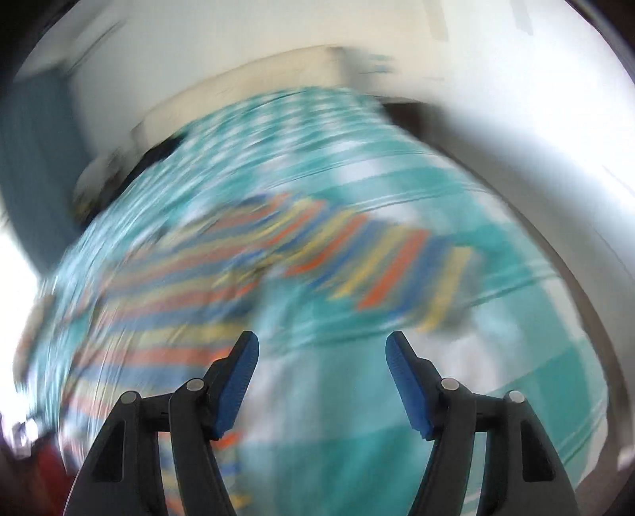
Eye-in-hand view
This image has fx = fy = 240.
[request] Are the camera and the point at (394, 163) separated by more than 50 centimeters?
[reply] nope
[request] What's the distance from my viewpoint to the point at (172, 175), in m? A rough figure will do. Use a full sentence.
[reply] The point at (172, 175) appears at a camera distance of 1.01 meters.
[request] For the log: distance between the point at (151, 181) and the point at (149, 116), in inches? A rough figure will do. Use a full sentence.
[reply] The segment joining the point at (151, 181) and the point at (149, 116) has a length of 30 inches.
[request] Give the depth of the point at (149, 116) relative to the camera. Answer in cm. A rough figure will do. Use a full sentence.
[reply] Along the camera's viewing axis, the point at (149, 116) is 127 centimeters out.
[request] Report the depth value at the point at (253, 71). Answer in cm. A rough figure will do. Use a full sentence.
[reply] From the lens, the point at (253, 71) is about 114 centimeters away.
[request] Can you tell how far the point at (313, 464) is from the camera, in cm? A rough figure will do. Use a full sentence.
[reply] From where the picture was taken, the point at (313, 464) is about 14 centimeters away.
